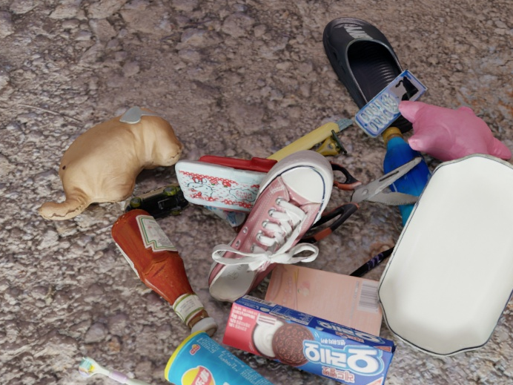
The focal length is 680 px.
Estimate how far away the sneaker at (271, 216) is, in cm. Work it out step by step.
Opposite edges: (325, 157), (221, 301)
True span parallel to the image plane ≈ 22.3 cm
Span in pixels = sqrt((325 - 221)^2 + (301 - 157)^2) = 178 px
Depth = focal length * true span / span in pixels = 680 * 22.3 / 178 = 85.2 cm
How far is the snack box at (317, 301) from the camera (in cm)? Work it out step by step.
Opposite edges: (270, 276), (381, 311)
True span parallel to the image plane ≈ 15.4 cm
Span in pixels = sqrt((381 - 270)^2 + (311 - 276)^2) = 116 px
Depth = focal length * true span / span in pixels = 680 * 15.4 / 116 = 90.3 cm
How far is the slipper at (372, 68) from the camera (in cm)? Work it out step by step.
Opposite edges: (340, 17), (403, 133)
True span parallel to the image plane ≈ 21.9 cm
Span in pixels = sqrt((403 - 340)^2 + (133 - 17)^2) = 132 px
Depth = focal length * true span / span in pixels = 680 * 21.9 / 132 = 112.8 cm
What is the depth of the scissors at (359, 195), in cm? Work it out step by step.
Opposite edges: (299, 241), (422, 157)
True span parallel to the image plane ≈ 21.2 cm
Span in pixels = sqrt((422 - 299)^2 + (241 - 157)^2) = 149 px
Depth = focal length * true span / span in pixels = 680 * 21.2 / 149 = 96.8 cm
